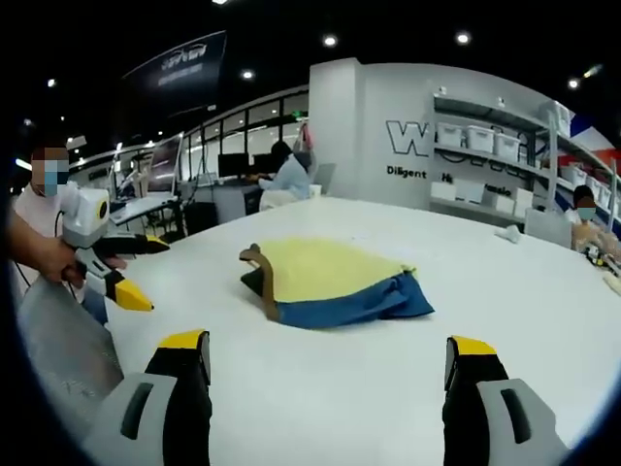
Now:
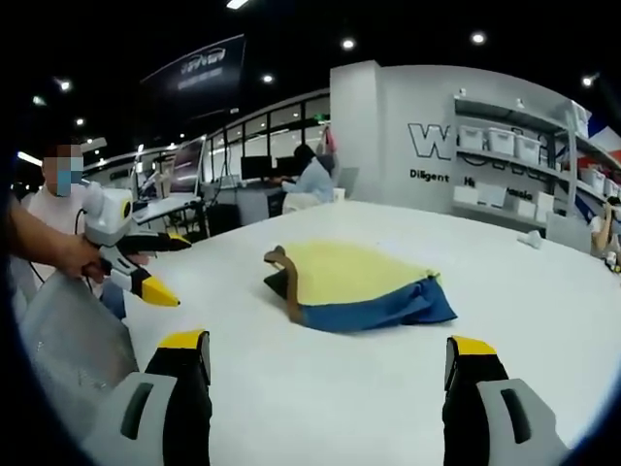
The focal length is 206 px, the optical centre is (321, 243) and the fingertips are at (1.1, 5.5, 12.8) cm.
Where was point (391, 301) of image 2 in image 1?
[367, 296]
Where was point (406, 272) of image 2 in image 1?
[382, 267]
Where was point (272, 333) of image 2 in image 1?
[250, 331]
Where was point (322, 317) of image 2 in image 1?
[299, 314]
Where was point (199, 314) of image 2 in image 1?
[177, 316]
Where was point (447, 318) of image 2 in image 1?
[424, 312]
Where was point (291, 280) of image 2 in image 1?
[267, 277]
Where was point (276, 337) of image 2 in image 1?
[254, 335]
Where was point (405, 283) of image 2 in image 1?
[381, 279]
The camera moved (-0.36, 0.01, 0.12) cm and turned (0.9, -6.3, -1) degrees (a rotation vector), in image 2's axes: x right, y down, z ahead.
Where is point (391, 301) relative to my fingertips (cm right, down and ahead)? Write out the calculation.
In image 1: (367, 296)
Lens distortion: small
With the camera's turn undone = (367, 296) rotated by (-0.9, 6.3, 1) degrees = (391, 302)
Shift in y = 302 - 301 = 1 px, too small to triangulate
Depth by eye ≈ 29.6 cm
Right of the camera ≈ 10.8 cm
Down from the camera ≈ 9.0 cm
From the fingertips = (right, down, depth) - fingertips = (10.8, 9.0, 29.6) - (1.1, 5.5, 12.8) = (9.7, 3.5, 16.8) cm
Between the fingers? no
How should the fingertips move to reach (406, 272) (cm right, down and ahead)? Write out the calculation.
In image 1: (382, 267)
Lens distortion: small
With the camera's turn undone = (382, 267) rotated by (-0.9, 6.3, 1) degrees = (407, 273)
Shift in x = 407 - 406 = 1 px, too small to triangulate
Depth by eye ≈ 34.4 cm
Right of the camera ≈ 15.1 cm
Down from the camera ≈ 5.2 cm
From the fingertips = (right, down, depth) - fingertips = (15.1, 5.2, 34.4) - (1.1, 5.5, 12.8) = (14.0, -0.3, 21.6) cm
Between the fingers? no
